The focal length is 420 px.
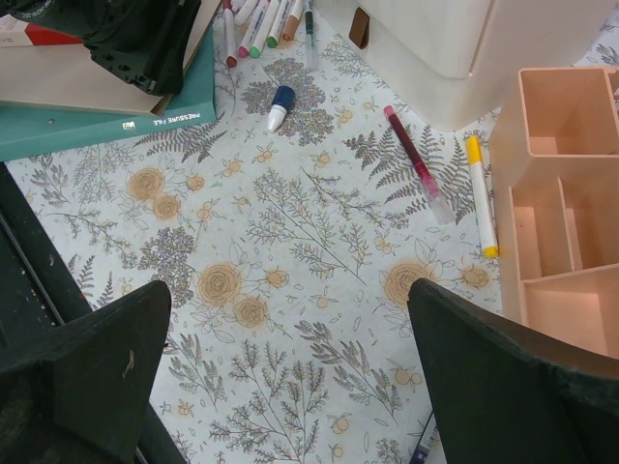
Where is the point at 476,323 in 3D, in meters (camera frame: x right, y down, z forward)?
(0.039, 0.022, 0.100)

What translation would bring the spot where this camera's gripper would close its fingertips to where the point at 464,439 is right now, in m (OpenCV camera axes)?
(0.046, 0.031, -0.046)

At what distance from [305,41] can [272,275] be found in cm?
29.5

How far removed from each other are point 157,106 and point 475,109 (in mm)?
326

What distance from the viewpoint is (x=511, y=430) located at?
82 mm

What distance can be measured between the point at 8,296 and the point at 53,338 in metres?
0.401

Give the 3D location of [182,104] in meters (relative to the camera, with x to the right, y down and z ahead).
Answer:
(-0.142, -0.141, 0.459)

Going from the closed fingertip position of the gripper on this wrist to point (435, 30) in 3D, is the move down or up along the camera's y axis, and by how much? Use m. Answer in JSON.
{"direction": "up", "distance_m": 0.181}

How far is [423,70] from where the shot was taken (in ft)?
1.276

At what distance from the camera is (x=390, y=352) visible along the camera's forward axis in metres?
0.346

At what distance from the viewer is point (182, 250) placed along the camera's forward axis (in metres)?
0.404

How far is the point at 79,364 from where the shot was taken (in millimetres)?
84

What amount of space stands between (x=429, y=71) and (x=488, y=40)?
62mm

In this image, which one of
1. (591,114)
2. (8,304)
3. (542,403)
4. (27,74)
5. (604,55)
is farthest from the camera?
(27,74)

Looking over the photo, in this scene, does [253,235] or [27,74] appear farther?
[27,74]

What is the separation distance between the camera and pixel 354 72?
47.4 cm

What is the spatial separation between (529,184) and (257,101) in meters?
0.290

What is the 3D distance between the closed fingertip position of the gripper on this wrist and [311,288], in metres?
0.229

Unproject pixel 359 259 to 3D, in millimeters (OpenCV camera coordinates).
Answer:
(45, 25, 382)

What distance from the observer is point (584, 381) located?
62mm

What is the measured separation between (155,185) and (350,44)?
274 millimetres

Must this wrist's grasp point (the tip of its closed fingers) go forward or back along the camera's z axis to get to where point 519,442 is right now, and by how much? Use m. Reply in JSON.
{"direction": "back", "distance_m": 0.070}

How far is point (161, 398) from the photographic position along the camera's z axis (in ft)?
1.143

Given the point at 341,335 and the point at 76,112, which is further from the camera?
the point at 76,112

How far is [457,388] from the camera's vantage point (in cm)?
10.7

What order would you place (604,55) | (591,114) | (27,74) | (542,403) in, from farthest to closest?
(27,74) → (604,55) → (591,114) → (542,403)

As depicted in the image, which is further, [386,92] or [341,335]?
[386,92]
